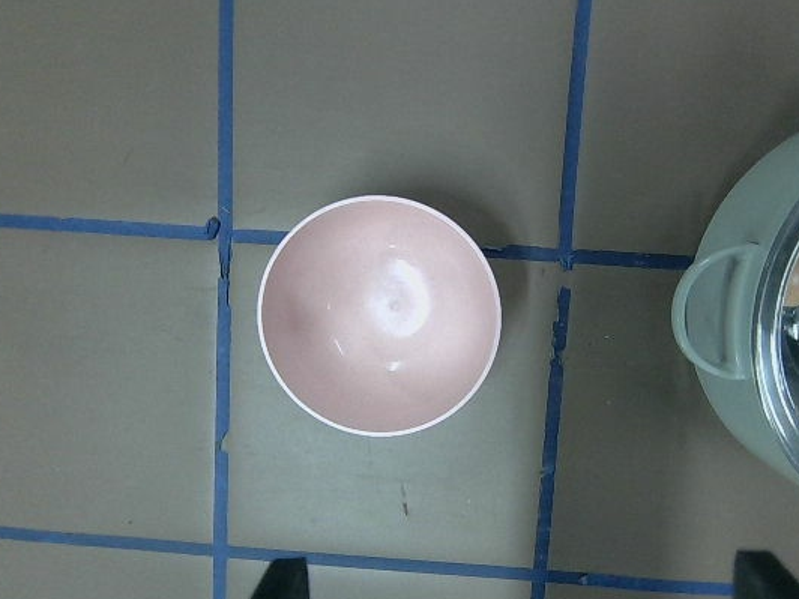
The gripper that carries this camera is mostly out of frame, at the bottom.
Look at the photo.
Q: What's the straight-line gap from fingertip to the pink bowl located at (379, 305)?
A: 33.6 cm
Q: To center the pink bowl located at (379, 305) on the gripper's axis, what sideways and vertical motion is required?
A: 7.0 cm left; 3.6 cm up
